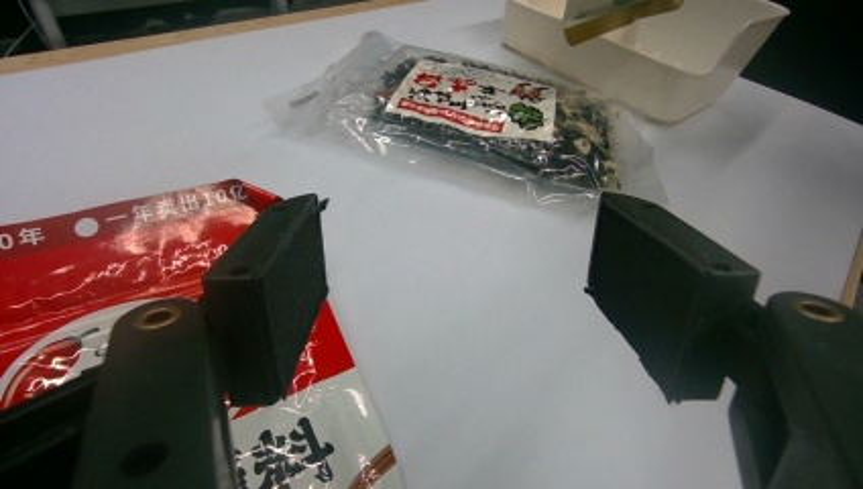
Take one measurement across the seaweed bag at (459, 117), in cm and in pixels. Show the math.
True span ~ 27.4 cm
Edge pixels: (318, 78), (652, 171)
Span in pixels = sqrt((652 - 318)**2 + (171 - 78)**2) = 347 px
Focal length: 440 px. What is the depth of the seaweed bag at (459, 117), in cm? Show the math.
Distance = focal length * true span / span in pixels = 440 * 27.4 / 347 = 34.7 cm
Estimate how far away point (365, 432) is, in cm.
17.0
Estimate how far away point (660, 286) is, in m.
0.084
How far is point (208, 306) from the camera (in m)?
0.073
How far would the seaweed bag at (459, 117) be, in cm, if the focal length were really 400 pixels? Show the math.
Distance = focal length * true span / span in pixels = 400 * 27.4 / 347 = 31.6 cm
